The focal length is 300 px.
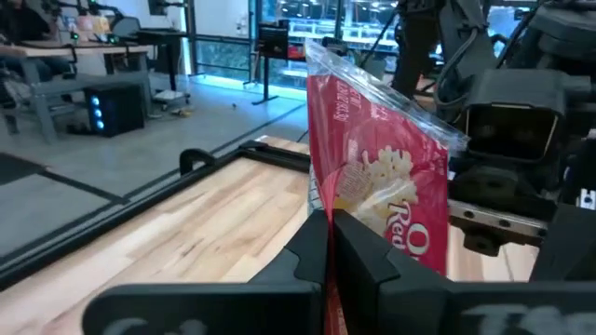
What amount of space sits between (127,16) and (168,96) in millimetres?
985

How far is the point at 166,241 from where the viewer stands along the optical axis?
0.501m

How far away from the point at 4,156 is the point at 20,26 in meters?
1.138

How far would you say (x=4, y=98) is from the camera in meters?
2.828

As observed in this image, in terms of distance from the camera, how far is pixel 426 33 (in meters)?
0.468

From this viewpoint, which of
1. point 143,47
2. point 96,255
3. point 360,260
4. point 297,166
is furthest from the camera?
point 143,47

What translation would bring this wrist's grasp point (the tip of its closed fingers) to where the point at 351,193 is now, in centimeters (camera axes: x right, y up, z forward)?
(0.9, 1.0, 0.3)

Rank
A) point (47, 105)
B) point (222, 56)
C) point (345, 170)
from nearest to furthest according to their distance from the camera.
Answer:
1. point (345, 170)
2. point (47, 105)
3. point (222, 56)

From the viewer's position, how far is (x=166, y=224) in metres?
0.542

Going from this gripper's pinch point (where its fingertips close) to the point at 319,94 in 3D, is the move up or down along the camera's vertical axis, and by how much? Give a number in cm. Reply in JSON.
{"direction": "up", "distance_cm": 4.8}

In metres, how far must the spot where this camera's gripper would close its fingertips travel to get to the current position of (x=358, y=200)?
0.014

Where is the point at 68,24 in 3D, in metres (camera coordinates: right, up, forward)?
(-2.108, 1.319, 2.705)

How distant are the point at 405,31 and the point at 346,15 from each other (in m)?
4.121

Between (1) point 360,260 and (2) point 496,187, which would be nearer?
(1) point 360,260

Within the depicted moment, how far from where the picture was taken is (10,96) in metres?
2.843

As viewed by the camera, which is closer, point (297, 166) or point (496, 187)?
point (496, 187)

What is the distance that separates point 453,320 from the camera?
0.118 ft

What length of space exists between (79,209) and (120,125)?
150.3cm

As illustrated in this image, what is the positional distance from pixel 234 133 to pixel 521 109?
3.395 meters

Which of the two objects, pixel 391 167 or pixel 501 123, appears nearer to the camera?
pixel 391 167

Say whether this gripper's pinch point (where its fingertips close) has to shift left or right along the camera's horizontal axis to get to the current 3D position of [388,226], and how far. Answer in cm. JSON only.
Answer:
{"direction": "right", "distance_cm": 2.3}

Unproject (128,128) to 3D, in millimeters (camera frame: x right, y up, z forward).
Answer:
(-1856, 444, 3235)

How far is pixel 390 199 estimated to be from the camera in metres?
0.117

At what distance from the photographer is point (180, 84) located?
4905 millimetres

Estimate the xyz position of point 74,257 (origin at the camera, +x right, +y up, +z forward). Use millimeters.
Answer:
(-344, -132, 452)

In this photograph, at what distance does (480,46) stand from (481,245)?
0.817 feet

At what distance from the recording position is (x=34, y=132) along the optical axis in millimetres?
2983
